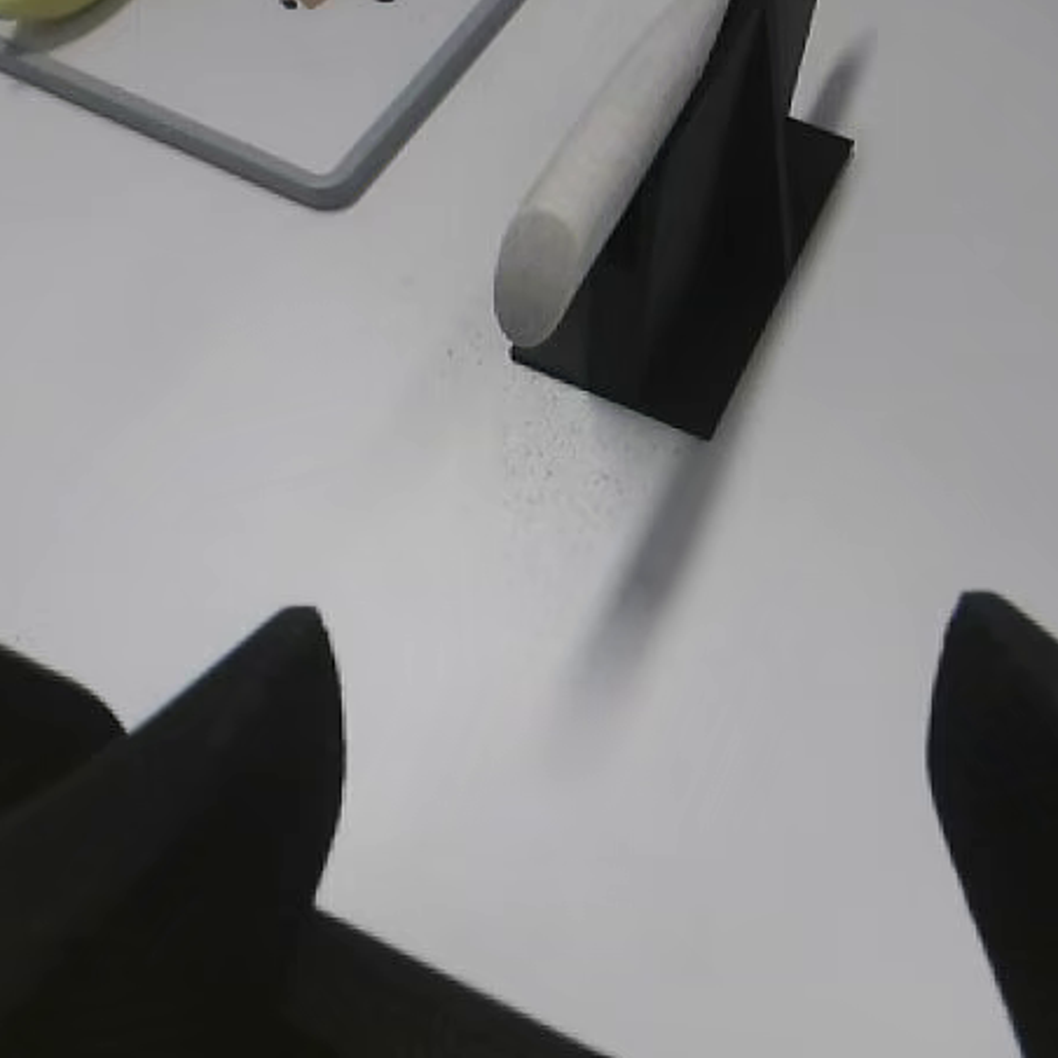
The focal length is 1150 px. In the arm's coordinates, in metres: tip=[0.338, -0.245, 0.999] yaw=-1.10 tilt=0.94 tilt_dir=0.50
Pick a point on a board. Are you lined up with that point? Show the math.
Board: at (260, 52)
Where the gripper would land, going straight down: (665, 952)
Offset right in the image ≈ -0.155 m
Offset up in the image ≈ 0.336 m
Image right, in the arm's axes = (cos(yaw), sin(yaw)) = (cos(-1.10), sin(-1.10)) = (0.454, -0.891)
Image up, in the arm's axes = (-sin(yaw), cos(yaw)) = (0.891, 0.454)
Move = offset right · image right + offset up · image up = -0.155 · (0.454, -0.891) + 0.336 · (0.891, 0.454) = (0.229, 0.291) m
New position = tip + move = (0.338, -0.245) + (0.229, 0.291) = (0.567, 0.046) m
Distance to move = √(0.229² + 0.291²) = 0.370 m
Lined up (within 0.02 m)? 0.370 ≥ 0.02, so no
